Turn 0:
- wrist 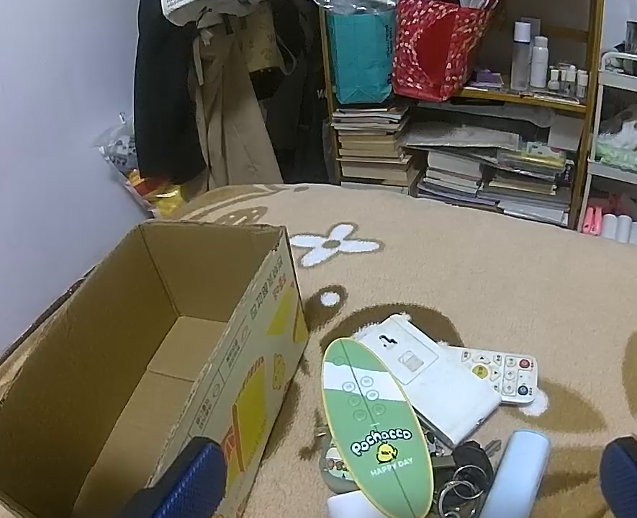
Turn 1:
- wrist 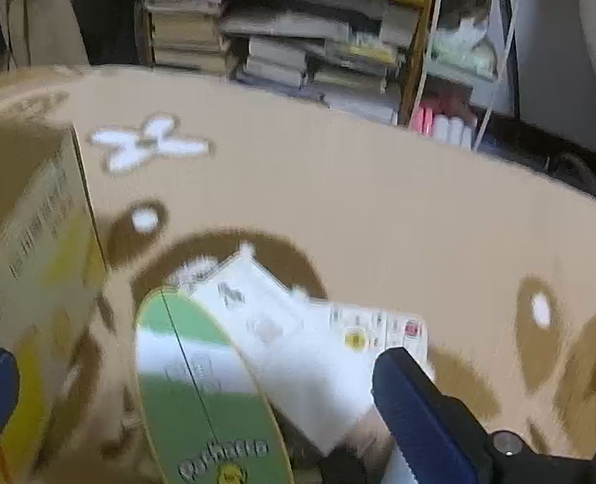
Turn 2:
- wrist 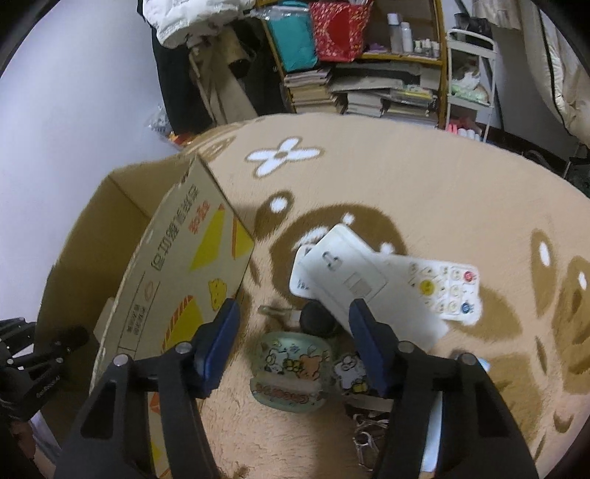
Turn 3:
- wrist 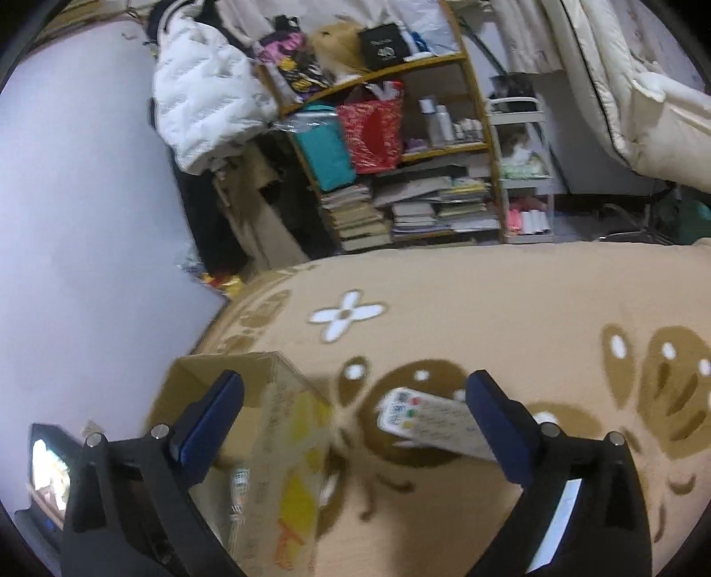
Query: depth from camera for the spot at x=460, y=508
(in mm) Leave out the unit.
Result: 155
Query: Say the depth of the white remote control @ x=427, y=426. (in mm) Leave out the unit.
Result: 207
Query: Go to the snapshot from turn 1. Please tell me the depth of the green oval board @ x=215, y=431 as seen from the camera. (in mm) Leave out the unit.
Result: 173
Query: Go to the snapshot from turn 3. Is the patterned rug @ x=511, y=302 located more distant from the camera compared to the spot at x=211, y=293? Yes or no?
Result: no
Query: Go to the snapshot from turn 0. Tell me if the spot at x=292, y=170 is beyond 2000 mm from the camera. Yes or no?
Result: no
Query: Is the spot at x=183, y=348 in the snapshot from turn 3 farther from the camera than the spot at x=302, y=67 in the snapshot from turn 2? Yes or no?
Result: yes
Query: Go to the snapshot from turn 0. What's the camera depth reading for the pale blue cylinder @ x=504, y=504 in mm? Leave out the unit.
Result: 215
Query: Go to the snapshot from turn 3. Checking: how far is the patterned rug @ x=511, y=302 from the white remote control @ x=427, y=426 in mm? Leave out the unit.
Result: 177
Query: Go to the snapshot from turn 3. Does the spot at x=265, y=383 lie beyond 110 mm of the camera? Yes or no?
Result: yes
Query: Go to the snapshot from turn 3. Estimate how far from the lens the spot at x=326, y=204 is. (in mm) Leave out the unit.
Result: 1024
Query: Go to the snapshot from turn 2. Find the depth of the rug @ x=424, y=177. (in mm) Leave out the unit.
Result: 212
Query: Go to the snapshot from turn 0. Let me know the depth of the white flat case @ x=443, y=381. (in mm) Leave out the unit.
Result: 288
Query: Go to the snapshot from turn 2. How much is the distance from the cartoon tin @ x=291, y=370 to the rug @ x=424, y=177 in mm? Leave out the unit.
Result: 226
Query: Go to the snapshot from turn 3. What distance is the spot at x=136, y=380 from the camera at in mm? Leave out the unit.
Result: 833
